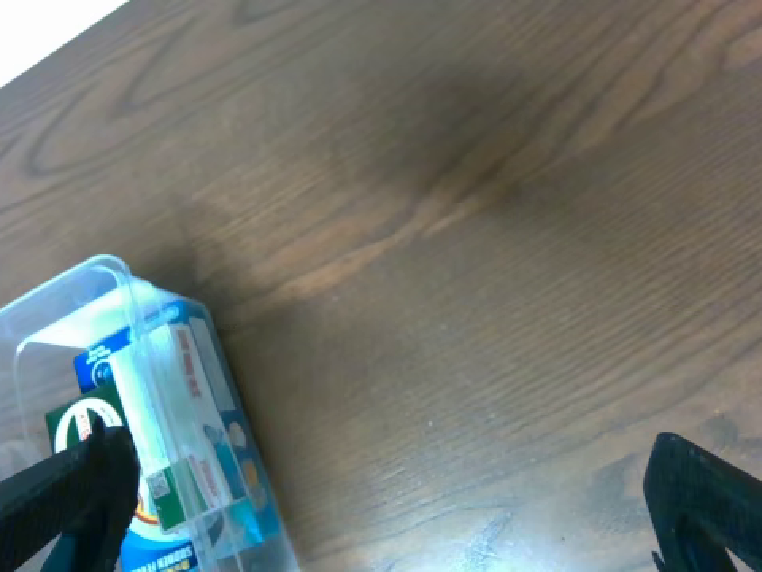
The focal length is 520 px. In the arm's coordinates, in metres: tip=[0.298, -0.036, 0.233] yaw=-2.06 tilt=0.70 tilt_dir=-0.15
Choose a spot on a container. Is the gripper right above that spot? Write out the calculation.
Container: at (97, 331)
Where the gripper would land: (496, 421)
Gap right in the image ≈ -0.250 m
Gap up in the image ≈ 0.055 m
Image right, in the arm's axes = (cos(yaw), sin(yaw)) = (cos(-2.06), sin(-2.06)) = (-0.470, -0.883)
Image up, in the arm's axes = (-sin(yaw), cos(yaw)) = (0.883, -0.470)
Move = gap right × image right + gap up × image up = -0.250 × (-0.470, -0.883) + 0.055 × (0.883, -0.470) = (0.166, 0.195) m
New position = tip + move = (0.298, -0.036) + (0.166, 0.195) = (0.464, 0.159) m
Length of the move = √(0.166² + 0.195²) = 0.256 m
Lined up (within 0.02 m)? 0.256 ≥ 0.02, so no
